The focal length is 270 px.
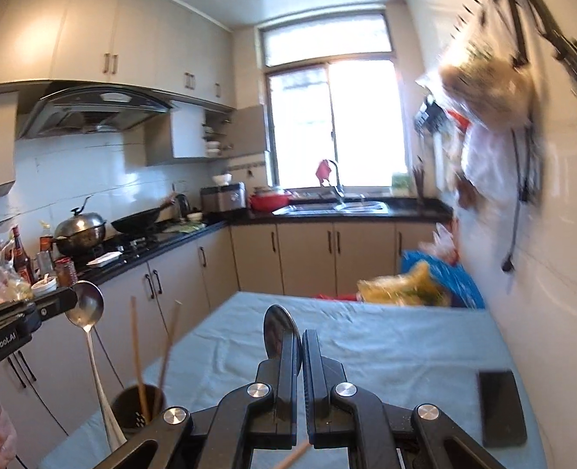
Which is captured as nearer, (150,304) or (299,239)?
(150,304)

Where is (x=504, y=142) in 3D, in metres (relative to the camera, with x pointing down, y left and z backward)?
(-0.272, -0.571, -0.507)

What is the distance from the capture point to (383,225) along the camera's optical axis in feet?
4.808

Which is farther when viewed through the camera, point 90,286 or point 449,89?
point 449,89

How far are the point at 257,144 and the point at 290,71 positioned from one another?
755 millimetres

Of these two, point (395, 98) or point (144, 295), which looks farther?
point (395, 98)

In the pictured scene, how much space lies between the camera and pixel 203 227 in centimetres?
158.1

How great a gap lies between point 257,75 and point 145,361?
2.297 metres

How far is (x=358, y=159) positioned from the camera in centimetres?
205.1

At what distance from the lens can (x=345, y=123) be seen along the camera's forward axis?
2012 millimetres

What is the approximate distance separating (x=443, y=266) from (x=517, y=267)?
1.203 feet

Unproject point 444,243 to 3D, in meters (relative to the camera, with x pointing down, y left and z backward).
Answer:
(0.025, -0.752, -1.136)

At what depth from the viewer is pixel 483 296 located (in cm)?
76.6

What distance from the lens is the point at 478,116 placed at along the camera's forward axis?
0.462 metres

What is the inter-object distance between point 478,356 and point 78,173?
1913 mm

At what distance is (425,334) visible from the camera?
47.6 cm

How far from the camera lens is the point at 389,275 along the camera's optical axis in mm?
1512
